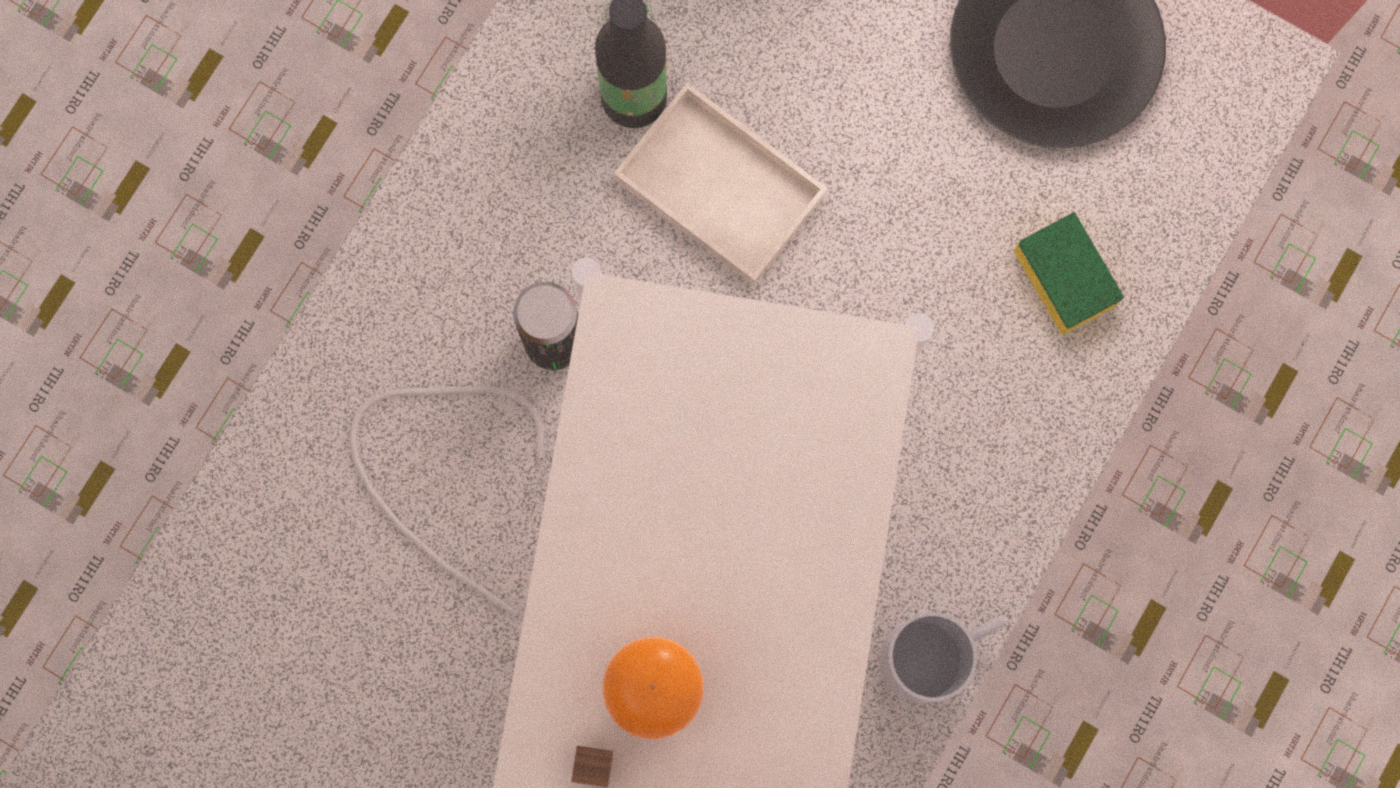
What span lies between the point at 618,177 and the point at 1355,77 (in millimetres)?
1231

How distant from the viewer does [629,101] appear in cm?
188.1

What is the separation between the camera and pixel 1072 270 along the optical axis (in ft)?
6.261

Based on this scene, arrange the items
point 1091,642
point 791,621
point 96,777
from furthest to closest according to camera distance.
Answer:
point 1091,642
point 96,777
point 791,621

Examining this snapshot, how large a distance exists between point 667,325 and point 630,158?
1.831 ft

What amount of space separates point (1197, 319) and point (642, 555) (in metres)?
1.484

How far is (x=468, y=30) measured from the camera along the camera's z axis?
274.8cm

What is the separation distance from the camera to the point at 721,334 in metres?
1.401

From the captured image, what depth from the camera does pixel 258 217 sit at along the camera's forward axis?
2.708 metres

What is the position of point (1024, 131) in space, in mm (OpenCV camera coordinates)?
(290, -235, 1947)

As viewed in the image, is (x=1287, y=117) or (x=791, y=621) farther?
(x=1287, y=117)

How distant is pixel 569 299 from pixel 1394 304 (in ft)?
4.345

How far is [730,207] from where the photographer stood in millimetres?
1948

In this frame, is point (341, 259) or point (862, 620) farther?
point (341, 259)

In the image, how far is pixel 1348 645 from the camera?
2633 mm

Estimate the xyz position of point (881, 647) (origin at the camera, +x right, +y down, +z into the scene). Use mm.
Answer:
(157, 219, 1883)

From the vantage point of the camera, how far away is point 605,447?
1.389 m
